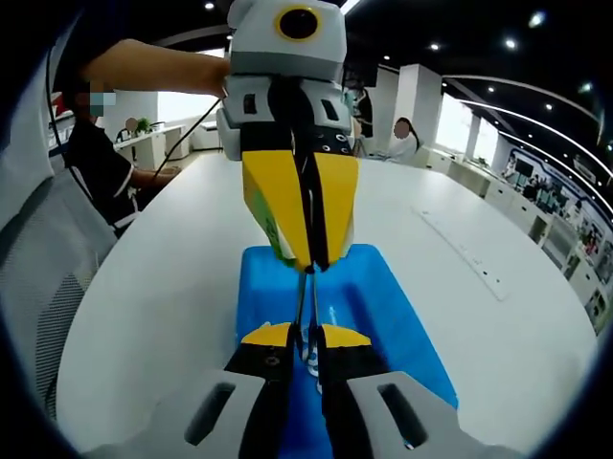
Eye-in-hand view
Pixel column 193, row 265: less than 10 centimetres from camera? no
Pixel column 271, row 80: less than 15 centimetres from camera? yes
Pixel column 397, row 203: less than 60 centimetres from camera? yes
